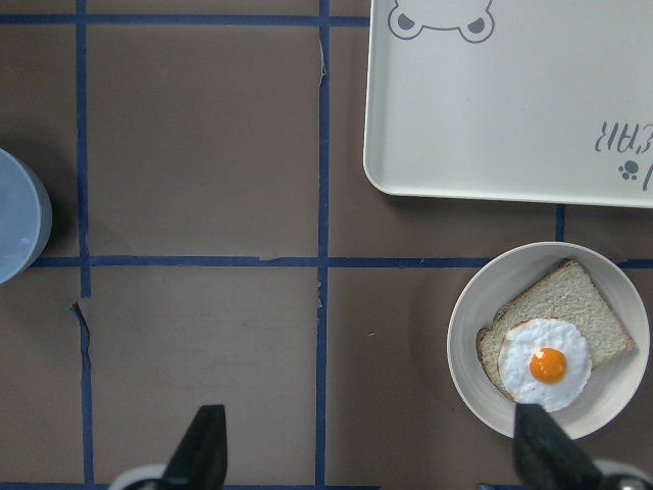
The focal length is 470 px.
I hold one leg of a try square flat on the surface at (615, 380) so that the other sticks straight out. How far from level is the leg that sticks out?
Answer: around 49°
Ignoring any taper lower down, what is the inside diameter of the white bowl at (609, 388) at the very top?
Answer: around 18.4 cm
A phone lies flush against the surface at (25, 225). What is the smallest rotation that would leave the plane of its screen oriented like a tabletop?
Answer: around 6°
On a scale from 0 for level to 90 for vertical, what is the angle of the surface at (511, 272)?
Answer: around 35°
